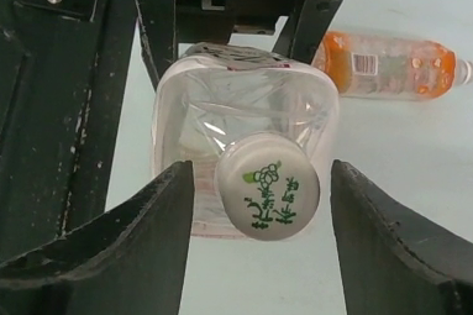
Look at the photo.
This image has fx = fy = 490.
Question: Which way should a wrist camera swing, left or right, to re-center its view from the orange bottle @ (371, 66) to the white cap @ (266, 177)?
Answer: left

Question: If the orange bottle @ (371, 66) and the white cap @ (266, 177) swapped places, would the orange bottle @ (371, 66) end up farther from the camera than it is now?
Answer: no

Question: Were the wrist camera rolled upside down about its lens axis, would the white cap @ (266, 177) show up to the left or right of the orange bottle @ (371, 66)?
Answer: right

Question: If this photo were rotated 180 degrees, which would then sit nearer the bottom edge, the orange bottle @ (371, 66) or the white cap @ (266, 177)?
Answer: the orange bottle

Question: Turn the image a quarter turn counterclockwise. Which of the orange bottle @ (371, 66) or the white cap @ (266, 177) would then be further left?
Answer: the orange bottle

